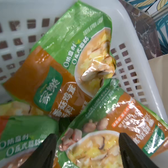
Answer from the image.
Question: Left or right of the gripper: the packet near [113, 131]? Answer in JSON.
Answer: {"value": "right"}

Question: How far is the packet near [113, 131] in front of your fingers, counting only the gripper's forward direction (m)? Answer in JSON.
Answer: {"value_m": 0.02}

